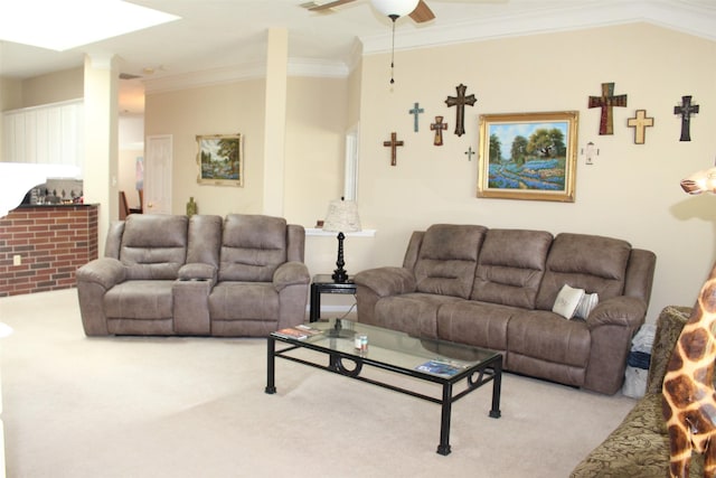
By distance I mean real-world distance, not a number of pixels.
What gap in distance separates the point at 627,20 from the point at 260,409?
3957 millimetres

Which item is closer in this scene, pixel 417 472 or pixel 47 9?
pixel 417 472

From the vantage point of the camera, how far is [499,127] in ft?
16.6

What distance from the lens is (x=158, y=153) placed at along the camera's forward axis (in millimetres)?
8727

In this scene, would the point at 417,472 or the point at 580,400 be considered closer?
the point at 417,472

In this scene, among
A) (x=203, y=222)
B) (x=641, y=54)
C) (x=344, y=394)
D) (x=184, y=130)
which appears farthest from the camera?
(x=184, y=130)

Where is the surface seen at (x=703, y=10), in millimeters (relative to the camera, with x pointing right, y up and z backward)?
(2493, 1649, -4129)

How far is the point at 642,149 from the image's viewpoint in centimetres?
448

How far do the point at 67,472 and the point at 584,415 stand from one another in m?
2.75

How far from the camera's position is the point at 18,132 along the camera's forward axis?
325 inches

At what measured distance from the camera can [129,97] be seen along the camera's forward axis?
33.6 ft

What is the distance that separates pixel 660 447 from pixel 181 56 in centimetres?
669

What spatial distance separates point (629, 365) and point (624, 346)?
0.47 ft

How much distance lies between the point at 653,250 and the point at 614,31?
175 centimetres

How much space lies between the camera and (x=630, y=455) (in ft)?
6.30

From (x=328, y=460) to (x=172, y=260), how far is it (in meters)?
2.99

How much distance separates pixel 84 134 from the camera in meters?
7.17

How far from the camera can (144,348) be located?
171 inches

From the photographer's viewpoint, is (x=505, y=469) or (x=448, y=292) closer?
(x=505, y=469)

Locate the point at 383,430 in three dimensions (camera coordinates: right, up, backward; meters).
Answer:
(0.14, -1.03, -3.08)

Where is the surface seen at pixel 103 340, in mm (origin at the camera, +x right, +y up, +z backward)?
(-2005, -802, -4504)

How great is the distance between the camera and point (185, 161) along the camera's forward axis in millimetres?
8344

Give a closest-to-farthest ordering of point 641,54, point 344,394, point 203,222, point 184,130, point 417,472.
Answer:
point 417,472 → point 344,394 → point 641,54 → point 203,222 → point 184,130
